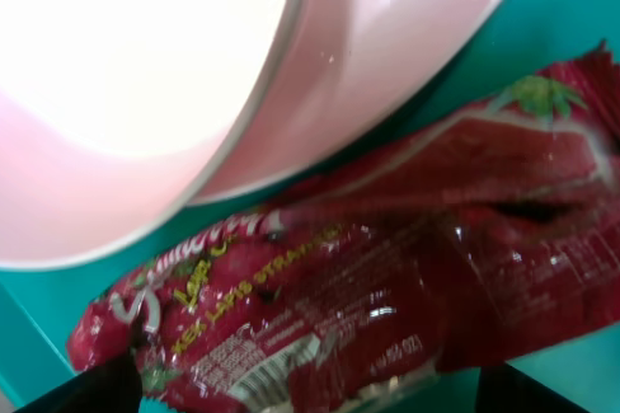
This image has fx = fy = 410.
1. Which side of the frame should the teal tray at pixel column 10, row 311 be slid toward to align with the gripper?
right
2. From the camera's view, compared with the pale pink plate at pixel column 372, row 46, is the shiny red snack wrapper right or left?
right
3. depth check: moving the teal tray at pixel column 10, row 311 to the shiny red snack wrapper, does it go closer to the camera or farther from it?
closer
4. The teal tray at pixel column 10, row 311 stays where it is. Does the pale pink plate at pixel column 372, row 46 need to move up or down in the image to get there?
down
